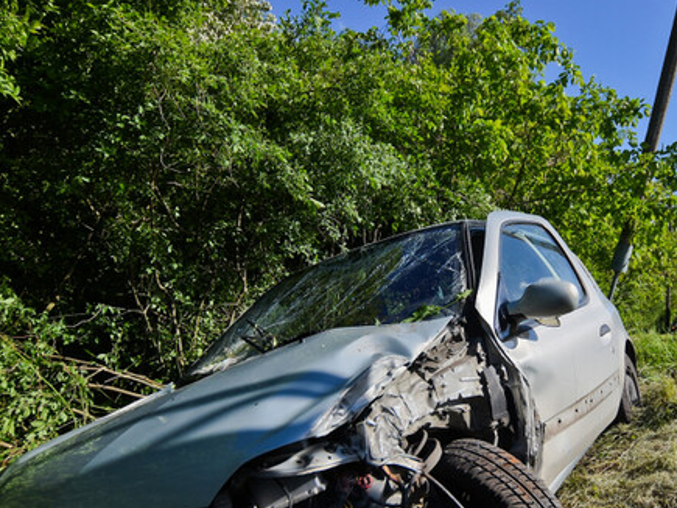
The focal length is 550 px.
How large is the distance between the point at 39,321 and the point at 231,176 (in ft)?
6.04

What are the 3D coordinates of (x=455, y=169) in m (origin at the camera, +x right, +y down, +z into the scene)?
(1.57, -1.09, 7.32)

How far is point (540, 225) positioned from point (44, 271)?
13.3ft

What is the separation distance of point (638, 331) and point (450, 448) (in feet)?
21.5

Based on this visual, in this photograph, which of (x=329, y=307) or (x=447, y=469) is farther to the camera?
(x=329, y=307)

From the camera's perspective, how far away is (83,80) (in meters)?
4.71

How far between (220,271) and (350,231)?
1.52 m

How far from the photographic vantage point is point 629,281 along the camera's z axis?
1496cm

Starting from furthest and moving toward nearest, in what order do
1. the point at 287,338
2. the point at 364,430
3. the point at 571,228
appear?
1. the point at 571,228
2. the point at 287,338
3. the point at 364,430

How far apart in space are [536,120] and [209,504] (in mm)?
7359

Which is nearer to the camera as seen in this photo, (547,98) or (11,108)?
(11,108)

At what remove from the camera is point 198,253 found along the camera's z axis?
17.7 feet

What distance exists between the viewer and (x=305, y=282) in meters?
3.30

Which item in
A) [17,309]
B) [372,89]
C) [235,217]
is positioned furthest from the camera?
[372,89]

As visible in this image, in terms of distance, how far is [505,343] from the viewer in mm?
2345

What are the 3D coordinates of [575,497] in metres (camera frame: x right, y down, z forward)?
(1.29, 1.33, 2.73)

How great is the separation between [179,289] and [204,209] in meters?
0.75

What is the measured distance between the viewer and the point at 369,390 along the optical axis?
1.74 meters

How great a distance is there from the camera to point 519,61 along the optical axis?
296 inches

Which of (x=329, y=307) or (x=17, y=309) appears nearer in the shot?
(x=329, y=307)

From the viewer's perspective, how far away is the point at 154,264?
5.07 m

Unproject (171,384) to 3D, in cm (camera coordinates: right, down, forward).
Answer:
(-77, 63, 272)

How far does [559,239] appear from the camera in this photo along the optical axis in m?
3.69
